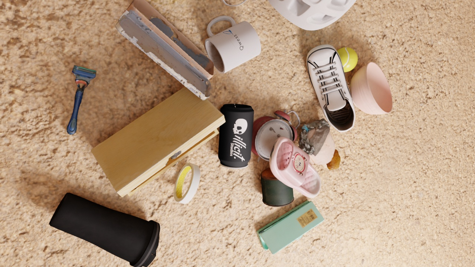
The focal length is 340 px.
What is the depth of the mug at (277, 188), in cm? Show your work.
Opposite edges: (269, 168), (269, 206)
Physical span ~ 10.1 cm
Span in the image = 206 - 168 = 38 px
Depth = focal length * physical span / span in the image = 340 * 10.1 / 38 = 90.4 cm
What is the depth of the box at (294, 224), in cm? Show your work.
Opposite edges: (261, 245), (317, 210)
Physical span ~ 18.5 cm
Span in the image = sqrt((317 - 261)**2 + (245 - 210)**2) = 66 px
Depth = focal length * physical span / span in the image = 340 * 18.5 / 66 = 95.3 cm
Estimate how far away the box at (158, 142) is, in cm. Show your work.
Opposite edges: (106, 176), (213, 104)
Physical span ~ 27.3 cm
Span in the image = sqrt((213 - 106)**2 + (176 - 104)**2) = 129 px
Depth = focal length * physical span / span in the image = 340 * 27.3 / 129 = 72.0 cm
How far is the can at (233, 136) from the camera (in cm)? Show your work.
Opposite edges: (237, 103), (234, 168)
Physical span ~ 15.5 cm
Span in the image = sqrt((237 - 234)**2 + (168 - 103)**2) = 65 px
Depth = focal length * physical span / span in the image = 340 * 15.5 / 65 = 81.1 cm
